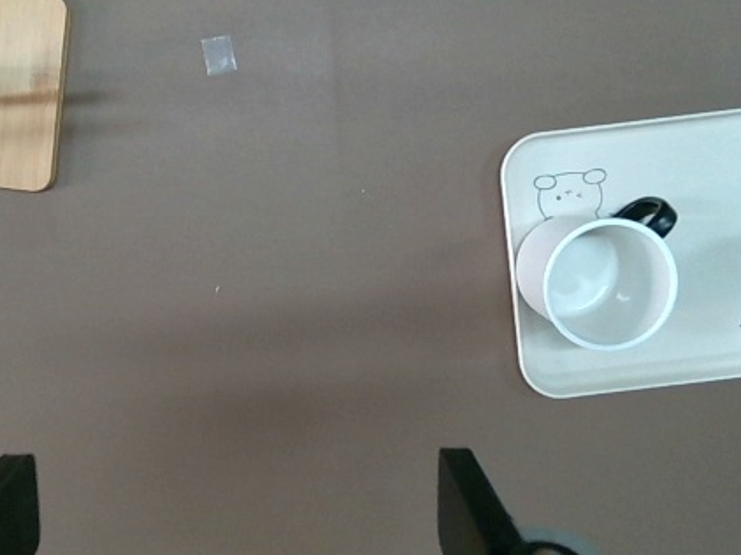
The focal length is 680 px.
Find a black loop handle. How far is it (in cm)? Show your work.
Location: (652, 211)
Endpoints: (630, 204), (675, 223)
Size in pixels = sqrt((675 - 630)^2 + (223 - 204)^2) = 49 px
Actual size: about 3.8 cm
Depth = focal length * actual size / size in pixels = 680 * 3.8 / 49 = 52.7 cm
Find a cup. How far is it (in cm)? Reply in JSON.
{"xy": [597, 276], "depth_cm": 56.2}
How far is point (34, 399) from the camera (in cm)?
57.6
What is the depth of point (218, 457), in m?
0.575
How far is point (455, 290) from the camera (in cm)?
56.5
